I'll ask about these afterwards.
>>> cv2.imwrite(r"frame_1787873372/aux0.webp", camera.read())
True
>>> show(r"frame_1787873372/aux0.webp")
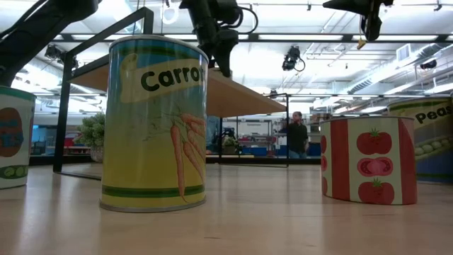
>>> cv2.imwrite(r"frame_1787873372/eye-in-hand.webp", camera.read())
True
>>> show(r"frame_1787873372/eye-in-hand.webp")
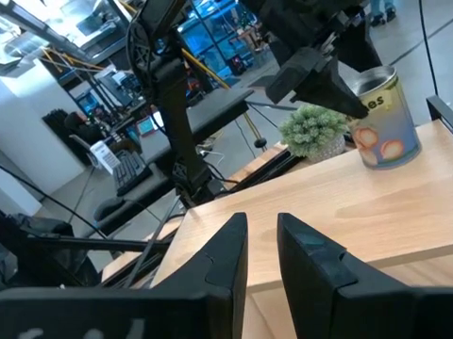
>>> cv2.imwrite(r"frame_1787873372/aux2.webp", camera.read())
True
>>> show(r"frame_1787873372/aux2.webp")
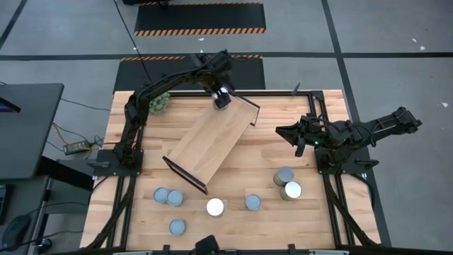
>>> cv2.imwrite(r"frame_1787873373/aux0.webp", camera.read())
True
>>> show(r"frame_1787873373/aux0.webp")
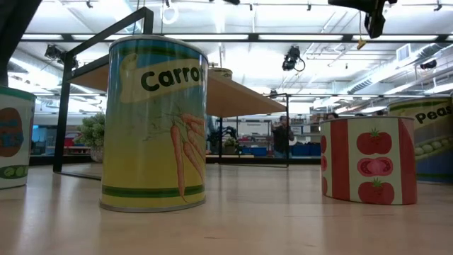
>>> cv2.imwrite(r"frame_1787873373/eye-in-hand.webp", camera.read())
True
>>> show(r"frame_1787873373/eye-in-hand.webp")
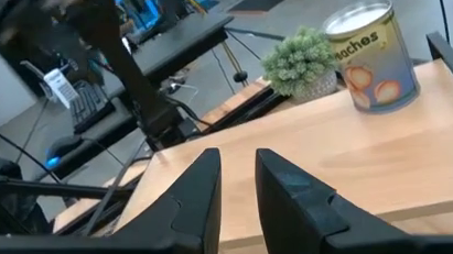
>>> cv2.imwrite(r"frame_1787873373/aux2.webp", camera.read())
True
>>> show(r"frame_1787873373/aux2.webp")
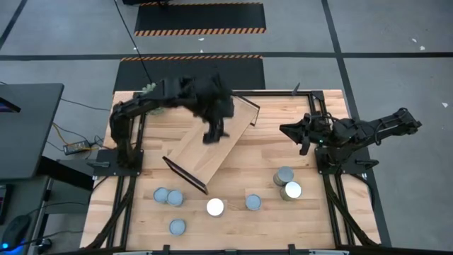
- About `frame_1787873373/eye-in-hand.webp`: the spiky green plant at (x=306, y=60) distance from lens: 0.664 metres
